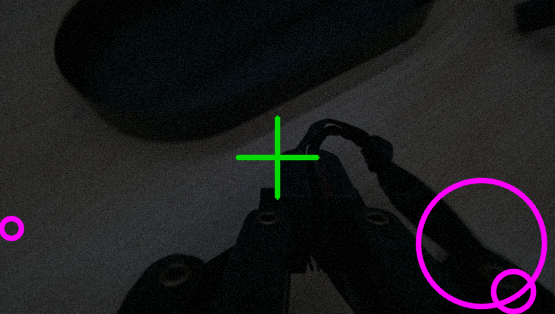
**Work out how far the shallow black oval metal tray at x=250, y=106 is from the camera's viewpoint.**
It's roughly 6.8 inches from the lens.

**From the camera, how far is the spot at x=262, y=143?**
7.0 inches or so.

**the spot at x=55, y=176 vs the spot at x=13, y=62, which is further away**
I'd go with the spot at x=13, y=62.

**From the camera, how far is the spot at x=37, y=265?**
Its depth is about 5.7 inches.

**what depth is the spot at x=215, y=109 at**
The depth is 6.3 inches.

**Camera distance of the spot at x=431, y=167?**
6.7 inches or so.

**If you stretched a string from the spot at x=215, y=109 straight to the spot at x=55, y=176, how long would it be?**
Estimated: 4.1 inches.

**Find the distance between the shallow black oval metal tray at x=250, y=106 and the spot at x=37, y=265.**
They're about 5.5 inches apart.

